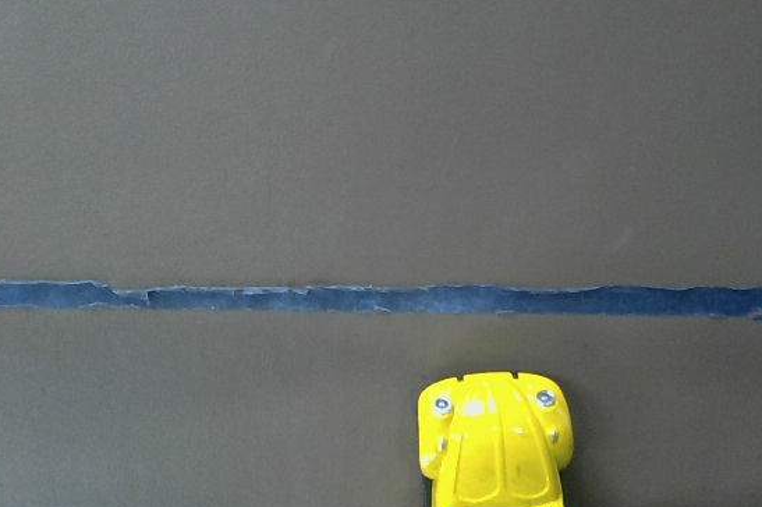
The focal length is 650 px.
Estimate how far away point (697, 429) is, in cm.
21.6
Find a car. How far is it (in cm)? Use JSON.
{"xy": [493, 429], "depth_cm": 19.1}
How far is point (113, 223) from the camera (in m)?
0.20
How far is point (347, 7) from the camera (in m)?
0.19
